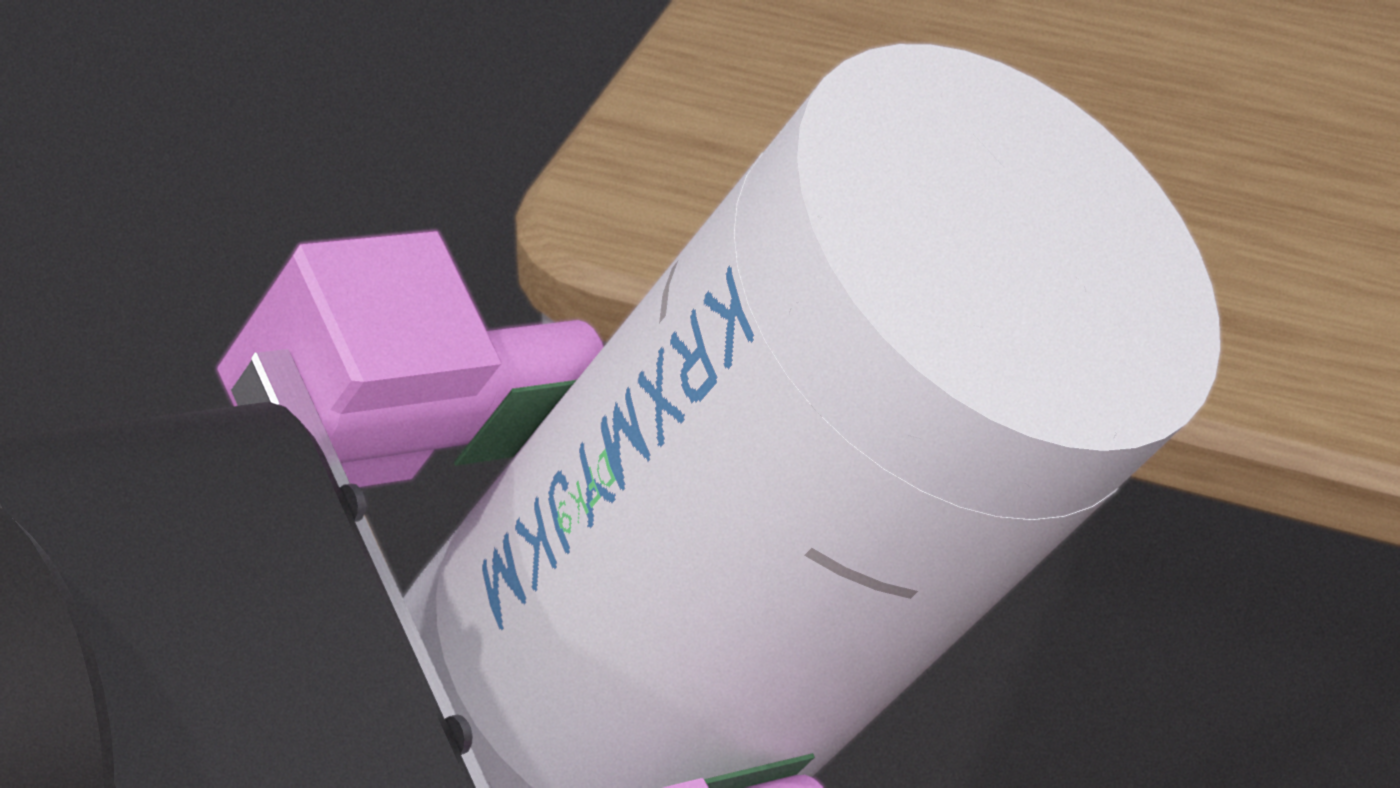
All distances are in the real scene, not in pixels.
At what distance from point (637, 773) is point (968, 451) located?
7.9 cm

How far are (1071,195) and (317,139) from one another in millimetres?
1517

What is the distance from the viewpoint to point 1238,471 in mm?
968

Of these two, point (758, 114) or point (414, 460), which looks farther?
point (758, 114)

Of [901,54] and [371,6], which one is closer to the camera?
[901,54]

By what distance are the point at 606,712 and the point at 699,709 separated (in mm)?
13

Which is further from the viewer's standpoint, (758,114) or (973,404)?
(758,114)

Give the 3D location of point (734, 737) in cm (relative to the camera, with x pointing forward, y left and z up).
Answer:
(41.6, -0.4, -4.4)

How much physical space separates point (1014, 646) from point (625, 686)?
3.802 ft

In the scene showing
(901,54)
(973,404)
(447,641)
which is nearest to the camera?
(973,404)

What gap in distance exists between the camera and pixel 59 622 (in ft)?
1.17

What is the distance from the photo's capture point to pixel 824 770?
1493mm

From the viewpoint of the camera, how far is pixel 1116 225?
398 mm

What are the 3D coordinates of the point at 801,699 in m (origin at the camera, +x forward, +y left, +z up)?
(0.410, -0.013, -0.039)

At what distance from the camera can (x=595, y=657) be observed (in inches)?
16.29

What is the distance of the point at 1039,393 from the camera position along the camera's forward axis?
37.3 cm

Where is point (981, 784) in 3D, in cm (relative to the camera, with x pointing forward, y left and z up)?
(148.7, -12.9, -17.9)

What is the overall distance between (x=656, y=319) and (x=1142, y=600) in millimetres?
1210

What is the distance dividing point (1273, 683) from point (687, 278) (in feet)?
3.90

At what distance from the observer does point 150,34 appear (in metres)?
1.97

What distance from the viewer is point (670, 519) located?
0.40 m

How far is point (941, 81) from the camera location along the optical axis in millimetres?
397

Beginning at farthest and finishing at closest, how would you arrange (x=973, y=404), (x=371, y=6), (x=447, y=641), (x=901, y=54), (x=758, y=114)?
1. (x=371, y=6)
2. (x=758, y=114)
3. (x=447, y=641)
4. (x=901, y=54)
5. (x=973, y=404)
